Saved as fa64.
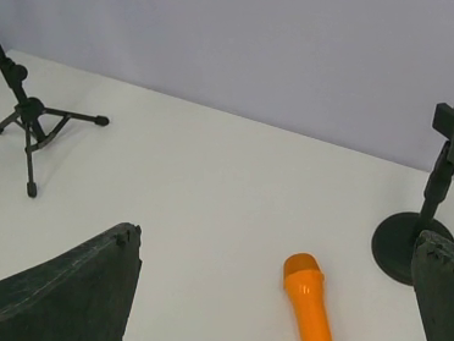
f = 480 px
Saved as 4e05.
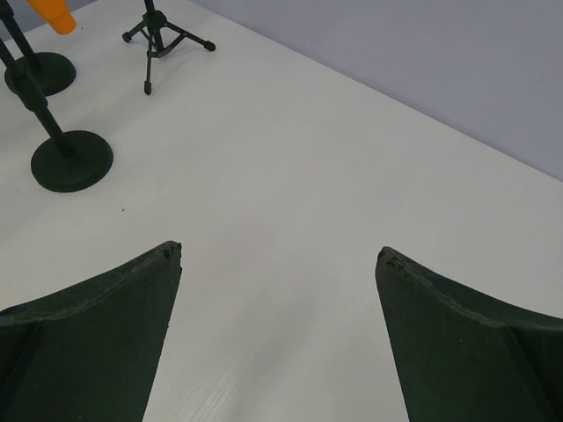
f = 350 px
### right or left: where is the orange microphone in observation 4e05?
left

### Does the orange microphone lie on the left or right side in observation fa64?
right

